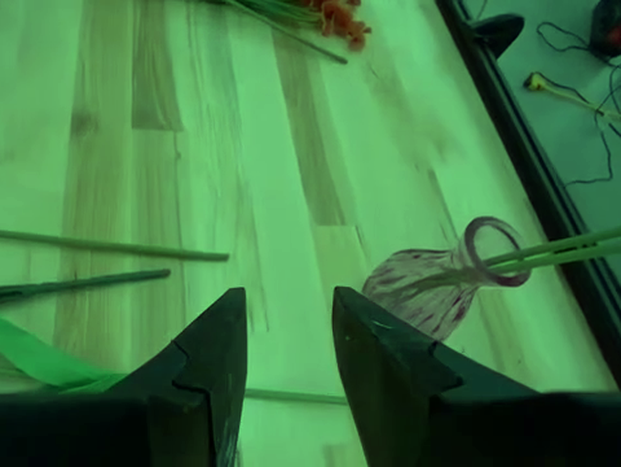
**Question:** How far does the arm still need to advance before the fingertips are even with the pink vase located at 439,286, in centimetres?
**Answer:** 11

